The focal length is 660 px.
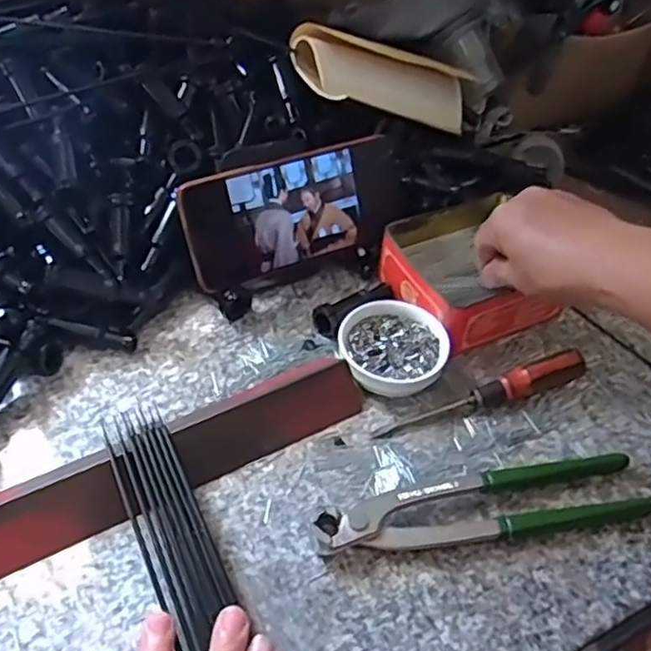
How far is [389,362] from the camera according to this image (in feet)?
1.47

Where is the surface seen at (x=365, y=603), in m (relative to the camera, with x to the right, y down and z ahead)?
(0.021, 0.147, 0.348)

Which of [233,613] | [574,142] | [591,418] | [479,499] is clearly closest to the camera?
[233,613]

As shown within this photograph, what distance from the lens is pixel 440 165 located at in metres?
0.59

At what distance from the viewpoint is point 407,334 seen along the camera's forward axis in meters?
0.46

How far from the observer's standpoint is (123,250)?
1.556 ft

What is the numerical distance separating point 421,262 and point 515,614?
261 mm

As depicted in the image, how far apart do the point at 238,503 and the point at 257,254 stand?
18.0 cm

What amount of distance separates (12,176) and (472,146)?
39.2cm

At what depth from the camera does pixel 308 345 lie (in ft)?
1.53

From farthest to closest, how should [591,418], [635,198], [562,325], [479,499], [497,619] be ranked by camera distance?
1. [635,198]
2. [562,325]
3. [591,418]
4. [479,499]
5. [497,619]

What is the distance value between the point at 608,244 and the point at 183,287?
0.30m

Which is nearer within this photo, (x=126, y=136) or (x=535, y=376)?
(x=535, y=376)

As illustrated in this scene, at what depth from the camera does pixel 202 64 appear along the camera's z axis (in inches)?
22.01

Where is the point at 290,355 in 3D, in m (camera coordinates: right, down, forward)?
(-0.025, 0.021, 0.462)

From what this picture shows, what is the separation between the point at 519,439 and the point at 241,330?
8.11 inches

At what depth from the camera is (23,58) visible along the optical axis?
48.8 cm

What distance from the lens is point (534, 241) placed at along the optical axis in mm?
402

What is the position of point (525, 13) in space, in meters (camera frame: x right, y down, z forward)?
(0.205, -0.319, 0.674)

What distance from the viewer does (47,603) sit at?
338mm

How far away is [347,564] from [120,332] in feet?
0.73

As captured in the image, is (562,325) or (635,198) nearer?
(562,325)

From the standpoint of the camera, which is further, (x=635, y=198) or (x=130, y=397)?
(x=635, y=198)
